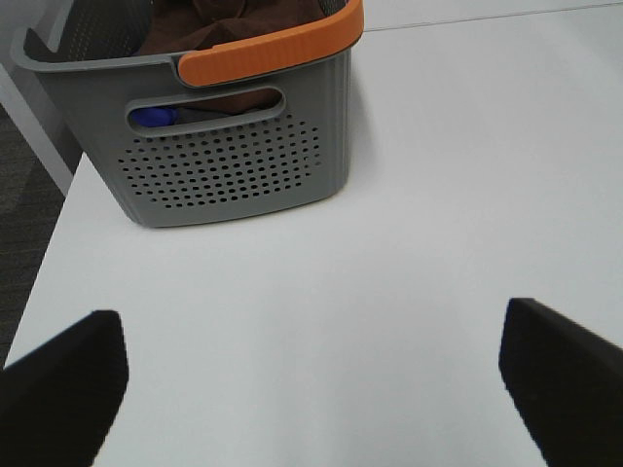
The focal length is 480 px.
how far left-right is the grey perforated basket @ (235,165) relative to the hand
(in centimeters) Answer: It's 6.1 cm left.
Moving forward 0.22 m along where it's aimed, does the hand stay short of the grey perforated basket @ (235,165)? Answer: Yep.
